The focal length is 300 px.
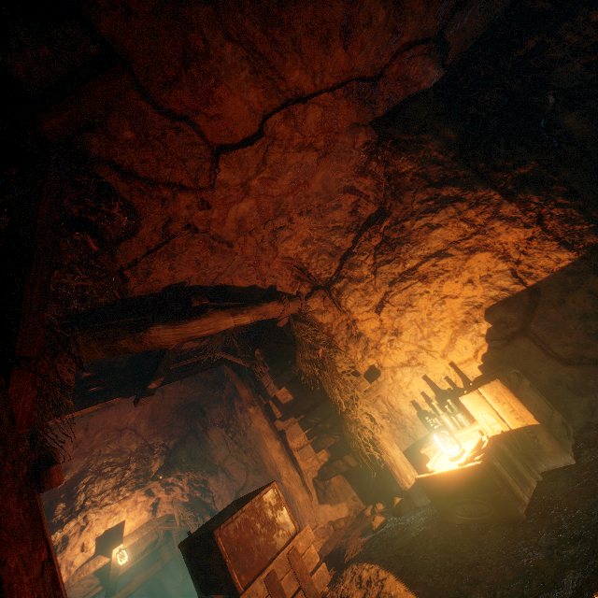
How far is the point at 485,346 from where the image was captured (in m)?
4.39

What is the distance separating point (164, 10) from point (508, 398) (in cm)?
480

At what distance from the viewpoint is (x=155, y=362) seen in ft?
16.9

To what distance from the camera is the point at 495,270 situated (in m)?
4.02

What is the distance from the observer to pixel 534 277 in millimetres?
3734

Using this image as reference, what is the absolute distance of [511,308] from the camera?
403cm

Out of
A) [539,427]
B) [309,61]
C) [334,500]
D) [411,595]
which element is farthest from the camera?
[334,500]

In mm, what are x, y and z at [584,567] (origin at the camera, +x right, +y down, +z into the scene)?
(2003, 1885, 2098)

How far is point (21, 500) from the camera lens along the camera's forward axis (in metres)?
1.14

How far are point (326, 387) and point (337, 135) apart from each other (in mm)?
4033

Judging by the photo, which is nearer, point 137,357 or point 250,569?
point 250,569

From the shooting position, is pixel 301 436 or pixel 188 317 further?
pixel 301 436

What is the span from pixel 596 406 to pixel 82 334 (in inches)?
229

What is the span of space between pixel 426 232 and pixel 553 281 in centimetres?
163

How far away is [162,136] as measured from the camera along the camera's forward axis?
260cm

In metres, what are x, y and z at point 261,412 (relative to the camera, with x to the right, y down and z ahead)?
(-0.88, 2.64, 6.95)

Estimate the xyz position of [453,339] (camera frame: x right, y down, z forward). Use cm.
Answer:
(242, 64, 468)

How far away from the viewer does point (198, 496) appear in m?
9.80

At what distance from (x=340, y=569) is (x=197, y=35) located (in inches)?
247

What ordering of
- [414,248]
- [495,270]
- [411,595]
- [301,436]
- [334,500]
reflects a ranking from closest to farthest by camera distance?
[411,595]
[495,270]
[414,248]
[334,500]
[301,436]

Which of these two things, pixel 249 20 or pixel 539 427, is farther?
pixel 539 427

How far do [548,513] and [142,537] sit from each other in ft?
37.5

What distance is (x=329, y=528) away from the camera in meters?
5.66
